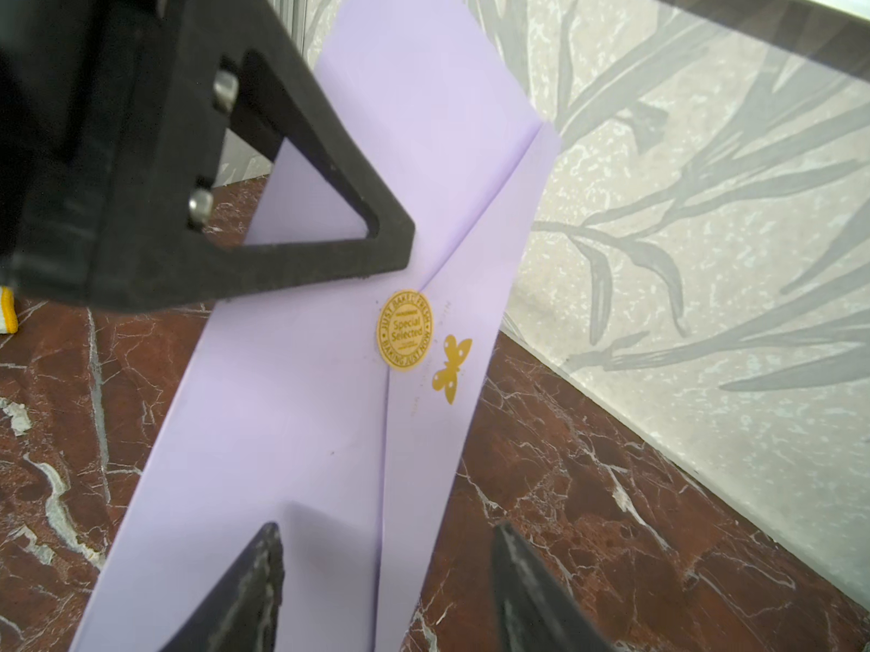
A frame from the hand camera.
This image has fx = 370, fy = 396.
Operator: Pulling a blind down over this picture from the top, which disappears first: the round gold seal near (405, 320) or the envelope near (307, 438)?
Robot: the round gold seal
Operator: From the camera's angle, does the gold butterfly sticker near (445, 381) head right if it's pushed away from the envelope near (307, 438)?
Robot: yes
Operator: Scanning the image left to right, which of the gold butterfly sticker near (445, 381) or the envelope near (307, 438) would the arm reach last?
Robot: the gold butterfly sticker
